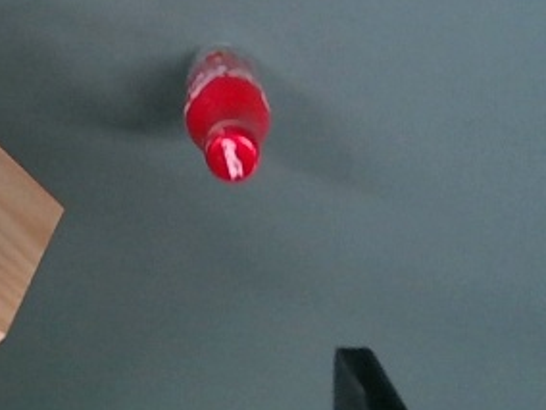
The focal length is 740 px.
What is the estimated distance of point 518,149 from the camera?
0.607 m

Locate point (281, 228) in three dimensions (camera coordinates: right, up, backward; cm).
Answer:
(0.5, -1.7, -61.0)

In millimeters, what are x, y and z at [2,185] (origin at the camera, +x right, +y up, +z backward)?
(-139, 9, -369)

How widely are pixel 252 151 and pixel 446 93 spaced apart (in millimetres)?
247

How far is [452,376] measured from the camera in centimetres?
67.6

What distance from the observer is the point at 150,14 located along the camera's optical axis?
0.535m

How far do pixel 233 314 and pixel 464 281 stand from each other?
18.9cm

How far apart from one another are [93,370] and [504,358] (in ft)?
1.133

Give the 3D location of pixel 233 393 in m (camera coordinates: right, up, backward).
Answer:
(-0.036, -0.159, -0.661)

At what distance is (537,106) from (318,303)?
23.0 centimetres

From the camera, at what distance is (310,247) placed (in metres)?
0.619

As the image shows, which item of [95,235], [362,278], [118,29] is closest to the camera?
[118,29]

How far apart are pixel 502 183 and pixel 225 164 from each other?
30.5 centimetres

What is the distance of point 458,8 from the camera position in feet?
1.841

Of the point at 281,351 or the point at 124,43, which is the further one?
the point at 281,351

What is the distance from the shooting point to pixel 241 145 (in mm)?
387

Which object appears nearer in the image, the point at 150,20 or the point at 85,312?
the point at 150,20

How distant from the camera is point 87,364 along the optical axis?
0.636 metres

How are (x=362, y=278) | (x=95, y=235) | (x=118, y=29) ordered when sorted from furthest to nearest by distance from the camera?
(x=362, y=278) > (x=95, y=235) > (x=118, y=29)

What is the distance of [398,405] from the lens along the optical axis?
12.6 centimetres

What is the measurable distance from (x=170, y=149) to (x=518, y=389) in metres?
0.362

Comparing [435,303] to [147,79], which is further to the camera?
[435,303]

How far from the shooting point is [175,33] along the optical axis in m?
0.543
